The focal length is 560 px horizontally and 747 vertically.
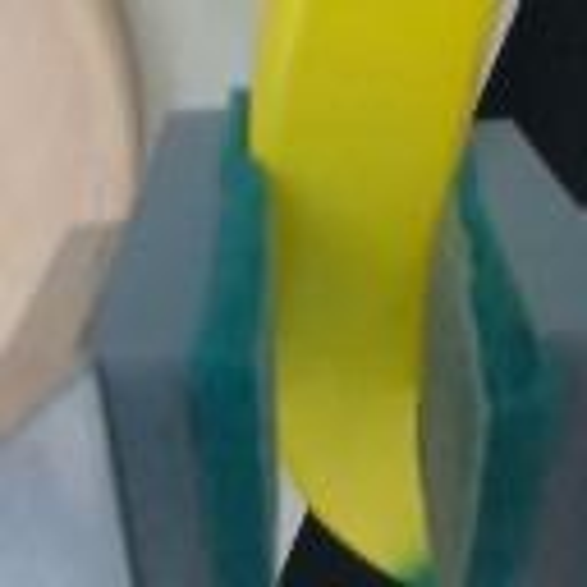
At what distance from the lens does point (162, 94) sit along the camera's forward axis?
0.153 meters

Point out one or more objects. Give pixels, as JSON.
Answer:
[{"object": "yellow banana", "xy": [369, 277]}]

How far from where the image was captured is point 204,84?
15.3 centimetres

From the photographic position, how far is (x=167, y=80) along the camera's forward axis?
152 millimetres

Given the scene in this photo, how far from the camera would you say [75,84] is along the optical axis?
144 millimetres
